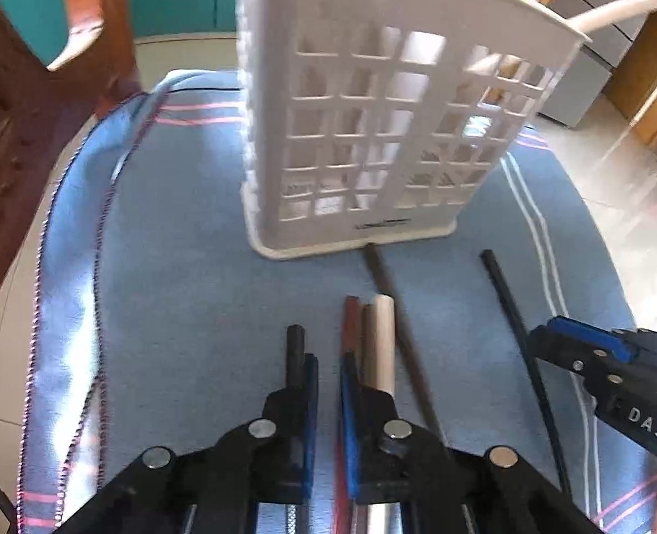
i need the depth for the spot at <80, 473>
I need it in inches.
4.0 in
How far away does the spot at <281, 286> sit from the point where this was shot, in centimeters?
17.8 cm
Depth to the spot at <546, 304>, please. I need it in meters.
0.206 m
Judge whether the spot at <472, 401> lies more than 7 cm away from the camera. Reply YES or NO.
YES
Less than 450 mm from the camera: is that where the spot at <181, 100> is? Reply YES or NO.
YES
